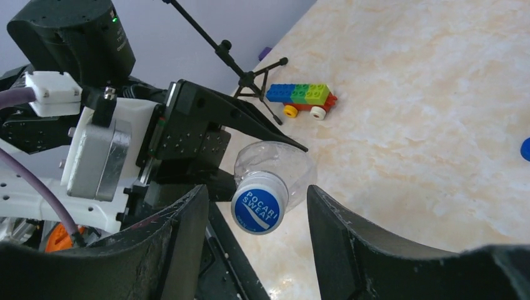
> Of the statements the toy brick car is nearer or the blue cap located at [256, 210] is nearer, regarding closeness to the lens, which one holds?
the blue cap is nearer
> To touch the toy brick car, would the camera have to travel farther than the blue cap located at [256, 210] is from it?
yes
